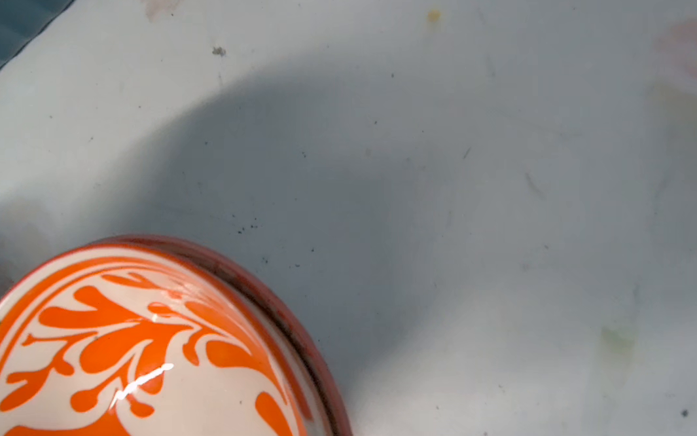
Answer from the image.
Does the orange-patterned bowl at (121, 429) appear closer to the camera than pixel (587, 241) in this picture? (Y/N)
Y
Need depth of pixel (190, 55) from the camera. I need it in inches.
Roughly 6.9 inches
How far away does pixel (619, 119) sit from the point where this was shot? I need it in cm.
Roughly 15.0 centimetres
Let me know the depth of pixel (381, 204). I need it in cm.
Roughly 15.8 centimetres
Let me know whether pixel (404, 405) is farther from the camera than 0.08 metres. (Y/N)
Y
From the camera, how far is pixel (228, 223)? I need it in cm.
Roughly 16.6 centimetres
